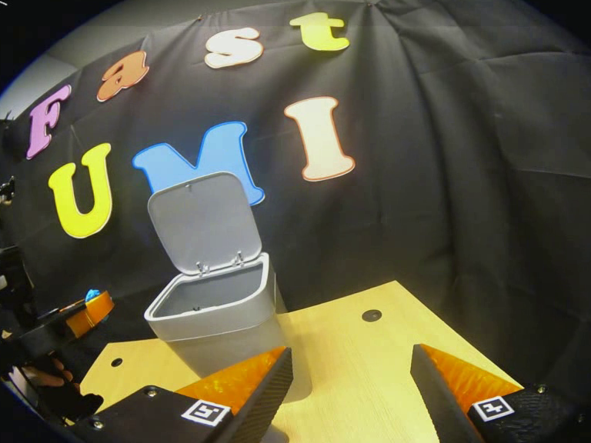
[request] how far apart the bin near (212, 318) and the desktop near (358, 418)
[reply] 31.9 centimetres or so.
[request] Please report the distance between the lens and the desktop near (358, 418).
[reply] Roughly 28.7 centimetres from the viewpoint.
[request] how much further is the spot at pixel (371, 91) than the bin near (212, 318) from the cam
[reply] Approximately 38.7 centimetres.
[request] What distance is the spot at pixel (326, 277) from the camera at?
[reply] The camera is 78.7 centimetres from the spot at pixel (326, 277).
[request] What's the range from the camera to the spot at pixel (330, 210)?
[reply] It's about 75.4 centimetres away.
